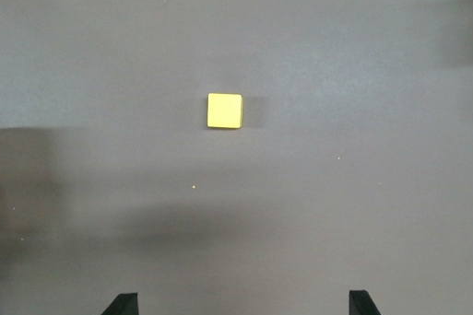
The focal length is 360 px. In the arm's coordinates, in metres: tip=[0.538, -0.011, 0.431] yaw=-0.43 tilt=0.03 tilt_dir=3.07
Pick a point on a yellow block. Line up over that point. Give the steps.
Yellow block: pixel (225, 111)
Spot straight below the gripper: (265, 171)
Gap right in the image ≈ -0.057 m
Gap up in the image ≈ 0.096 m
Image right, in the arm's axes = (cos(yaw), sin(yaw)) = (cos(-0.43), sin(-0.43)) = (0.909, -0.417)
Image up, in the arm's axes = (-sin(yaw), cos(yaw)) = (0.417, 0.909)
Move = gap right * image right + gap up * image up = -0.057 * (0.909, -0.417) + 0.096 * (0.417, 0.909) = (-0.012, 0.111) m
New position = tip + move = (0.538, -0.011) + (-0.012, 0.111) = (0.526, 0.100) m
Distance to move = sqrt((-0.012)^2 + 0.111^2) = 0.112 m
Lined up to begin with (within 0.02 m)? 0.112 >= 0.02, so no
